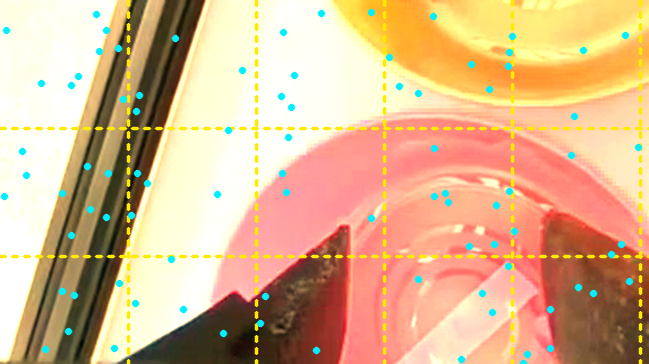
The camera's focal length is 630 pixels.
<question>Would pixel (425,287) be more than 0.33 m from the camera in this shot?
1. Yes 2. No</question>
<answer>2</answer>
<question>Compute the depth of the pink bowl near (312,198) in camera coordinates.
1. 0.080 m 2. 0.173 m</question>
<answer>2</answer>
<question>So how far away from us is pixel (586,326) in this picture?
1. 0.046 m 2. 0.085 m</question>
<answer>2</answer>
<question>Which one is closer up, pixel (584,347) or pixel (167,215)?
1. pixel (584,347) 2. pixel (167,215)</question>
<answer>1</answer>
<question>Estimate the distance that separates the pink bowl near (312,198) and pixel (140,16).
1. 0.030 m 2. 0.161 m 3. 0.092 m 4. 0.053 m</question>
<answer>3</answer>
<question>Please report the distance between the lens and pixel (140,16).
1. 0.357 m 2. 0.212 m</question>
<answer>2</answer>
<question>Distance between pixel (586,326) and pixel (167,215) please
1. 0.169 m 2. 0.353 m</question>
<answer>1</answer>
